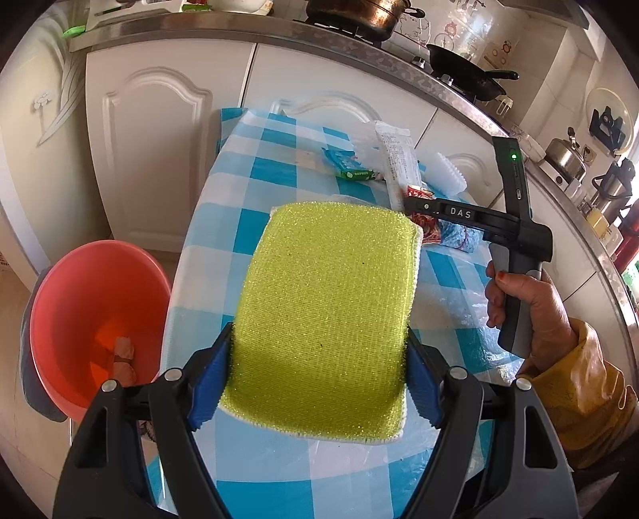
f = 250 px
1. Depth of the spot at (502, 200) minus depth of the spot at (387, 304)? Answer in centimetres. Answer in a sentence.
The spot at (502, 200) is 53.1 cm farther back.
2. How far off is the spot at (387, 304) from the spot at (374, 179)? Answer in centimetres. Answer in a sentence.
It comes to 29.8 cm.
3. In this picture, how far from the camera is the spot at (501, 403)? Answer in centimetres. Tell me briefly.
Roughly 5.5 cm.
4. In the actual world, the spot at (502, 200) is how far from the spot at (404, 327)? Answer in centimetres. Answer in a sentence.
It comes to 83.0 cm.
